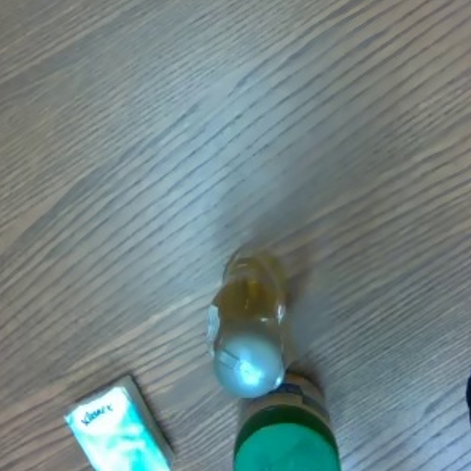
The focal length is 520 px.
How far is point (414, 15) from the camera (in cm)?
37.8
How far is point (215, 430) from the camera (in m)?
0.397
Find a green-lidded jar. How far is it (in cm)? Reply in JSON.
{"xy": [285, 444], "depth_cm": 30.8}
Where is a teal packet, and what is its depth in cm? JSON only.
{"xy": [112, 424], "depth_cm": 37.7}
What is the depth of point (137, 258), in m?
0.399
